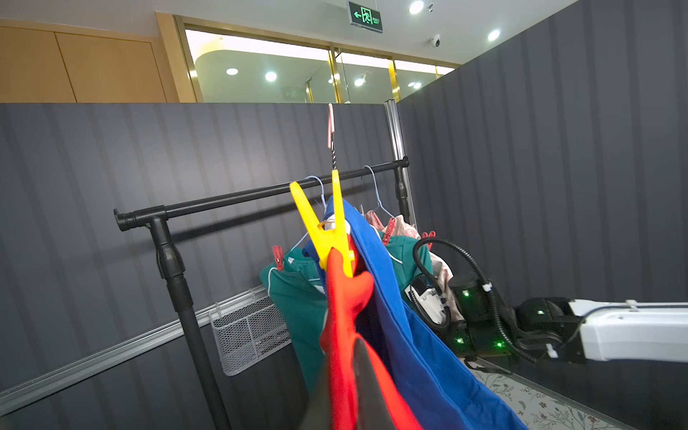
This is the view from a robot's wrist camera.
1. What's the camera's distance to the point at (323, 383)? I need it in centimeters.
7.1 cm
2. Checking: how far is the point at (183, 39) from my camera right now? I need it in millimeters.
1796 mm
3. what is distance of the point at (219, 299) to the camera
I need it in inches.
24.3 in
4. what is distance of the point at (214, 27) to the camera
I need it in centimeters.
194.5 cm
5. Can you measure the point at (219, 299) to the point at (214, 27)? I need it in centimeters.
221.8 cm
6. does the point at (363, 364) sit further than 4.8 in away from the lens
no
